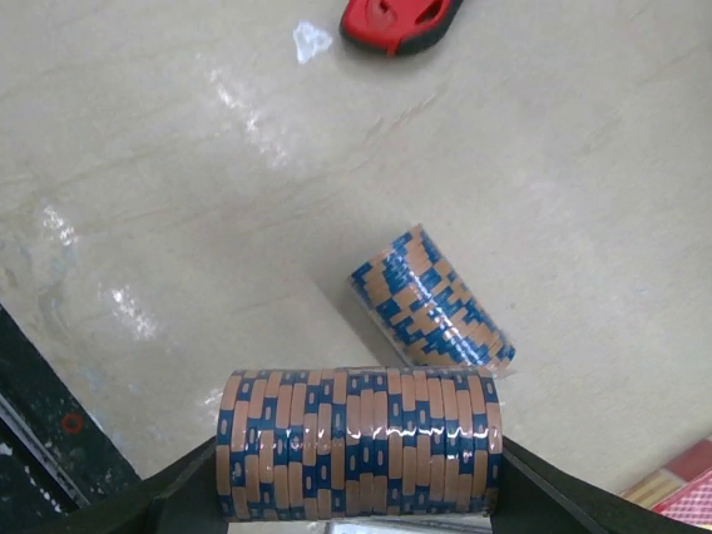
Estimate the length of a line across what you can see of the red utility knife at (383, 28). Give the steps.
Real span ≈ 4.4 cm
Edges: (341, 28), (448, 28)
Apparent span = 448 − 341 = 107 px
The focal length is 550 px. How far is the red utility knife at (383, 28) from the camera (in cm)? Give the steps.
Depth = focal length × real span / apparent span = 550 × 4.4 / 107 = 22.6 cm
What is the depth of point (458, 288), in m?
0.212
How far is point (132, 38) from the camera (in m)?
0.233
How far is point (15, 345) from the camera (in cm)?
24.2
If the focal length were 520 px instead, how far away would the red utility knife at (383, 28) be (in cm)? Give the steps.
Depth = focal length × real span / apparent span = 520 × 4.4 / 107 = 21.4 cm
